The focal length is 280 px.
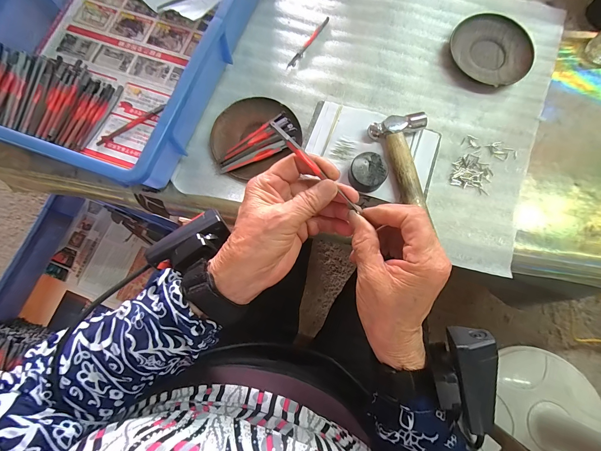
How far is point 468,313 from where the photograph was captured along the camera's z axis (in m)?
0.869

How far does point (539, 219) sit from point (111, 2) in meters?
0.673

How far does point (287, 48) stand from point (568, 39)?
16.62 inches

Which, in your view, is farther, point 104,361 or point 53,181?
point 53,181

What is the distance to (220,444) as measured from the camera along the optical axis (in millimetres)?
202

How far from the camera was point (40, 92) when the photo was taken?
356 mm

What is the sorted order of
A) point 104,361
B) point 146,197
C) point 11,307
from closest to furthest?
point 104,361, point 146,197, point 11,307

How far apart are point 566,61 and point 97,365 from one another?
684mm

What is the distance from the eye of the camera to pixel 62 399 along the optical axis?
214mm

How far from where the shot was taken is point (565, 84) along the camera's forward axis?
0.402 metres

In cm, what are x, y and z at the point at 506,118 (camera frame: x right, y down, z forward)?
(28.6, -14.8, 38.7)

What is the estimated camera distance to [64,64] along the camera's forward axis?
0.360 meters

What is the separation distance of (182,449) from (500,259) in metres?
0.376

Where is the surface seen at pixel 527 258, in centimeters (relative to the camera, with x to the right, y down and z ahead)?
(28.8, 4.1, 35.5)

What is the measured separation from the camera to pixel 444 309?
34.22 inches

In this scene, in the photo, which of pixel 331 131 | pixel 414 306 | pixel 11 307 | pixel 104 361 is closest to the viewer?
pixel 414 306

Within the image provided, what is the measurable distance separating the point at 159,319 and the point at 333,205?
0.546ft

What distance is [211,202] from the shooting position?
366 millimetres

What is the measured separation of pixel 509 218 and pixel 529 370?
73.4 cm

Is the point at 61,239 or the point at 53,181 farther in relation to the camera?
the point at 61,239

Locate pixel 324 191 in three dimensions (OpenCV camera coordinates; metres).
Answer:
(0.020, -0.028, 0.230)

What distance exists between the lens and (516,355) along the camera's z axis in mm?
836

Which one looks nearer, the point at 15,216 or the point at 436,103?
the point at 436,103
